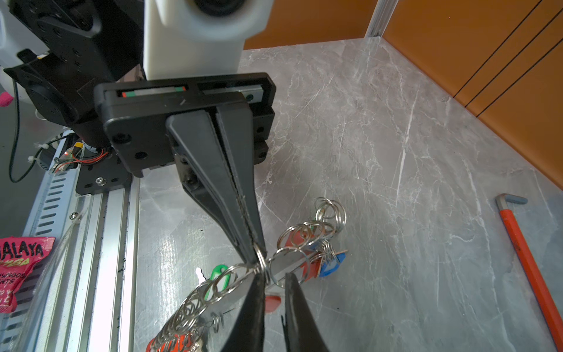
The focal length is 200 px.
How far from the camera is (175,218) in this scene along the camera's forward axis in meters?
0.283

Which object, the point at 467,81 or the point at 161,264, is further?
the point at 467,81

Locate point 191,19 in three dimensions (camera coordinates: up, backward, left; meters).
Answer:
(0.052, -0.074, 0.031)

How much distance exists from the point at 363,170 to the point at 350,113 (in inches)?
5.58

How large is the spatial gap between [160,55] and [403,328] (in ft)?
1.105

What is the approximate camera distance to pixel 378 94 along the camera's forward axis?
475 mm

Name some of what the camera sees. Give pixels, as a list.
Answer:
- blue key [332, 265]

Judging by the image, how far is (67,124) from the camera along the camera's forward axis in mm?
250

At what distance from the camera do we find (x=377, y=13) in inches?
25.60

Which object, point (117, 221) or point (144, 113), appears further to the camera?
point (117, 221)

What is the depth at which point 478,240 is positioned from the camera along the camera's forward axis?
0.297 m

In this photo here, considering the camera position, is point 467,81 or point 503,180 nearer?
point 503,180

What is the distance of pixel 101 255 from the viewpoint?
0.252 m

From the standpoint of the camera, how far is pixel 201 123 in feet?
0.342

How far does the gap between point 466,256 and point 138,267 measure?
0.446 meters

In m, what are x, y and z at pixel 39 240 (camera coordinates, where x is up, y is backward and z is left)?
(-0.082, -0.245, 0.291)

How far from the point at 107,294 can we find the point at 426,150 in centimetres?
54.5

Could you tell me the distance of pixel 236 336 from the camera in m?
0.061
